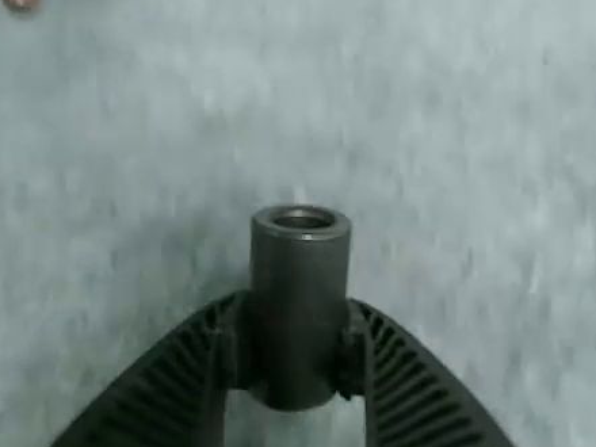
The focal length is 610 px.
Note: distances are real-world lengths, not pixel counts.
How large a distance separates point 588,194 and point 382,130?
0.088 meters

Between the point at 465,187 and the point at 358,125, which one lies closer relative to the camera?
the point at 465,187

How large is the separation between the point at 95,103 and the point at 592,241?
0.729 feet

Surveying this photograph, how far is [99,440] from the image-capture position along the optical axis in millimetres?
87

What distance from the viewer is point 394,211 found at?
0.241 metres

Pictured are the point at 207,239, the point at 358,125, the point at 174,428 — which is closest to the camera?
the point at 174,428

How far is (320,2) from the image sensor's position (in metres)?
0.317

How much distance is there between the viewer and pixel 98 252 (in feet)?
0.790

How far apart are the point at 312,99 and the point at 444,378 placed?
0.198 m

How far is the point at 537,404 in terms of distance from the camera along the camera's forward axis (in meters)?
0.196

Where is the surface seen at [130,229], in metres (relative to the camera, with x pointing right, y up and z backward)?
(-0.066, -0.002, -0.246)

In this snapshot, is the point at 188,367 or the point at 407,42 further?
the point at 407,42

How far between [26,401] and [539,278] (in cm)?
18.2

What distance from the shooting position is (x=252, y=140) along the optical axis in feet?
0.877

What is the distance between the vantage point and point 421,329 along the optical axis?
213mm

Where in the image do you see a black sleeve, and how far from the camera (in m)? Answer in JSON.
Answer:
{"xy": [301, 262], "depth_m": 0.113}

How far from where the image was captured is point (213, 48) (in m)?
0.303

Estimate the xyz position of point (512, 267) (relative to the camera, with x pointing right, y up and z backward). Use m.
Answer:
(0.080, -0.016, -0.224)
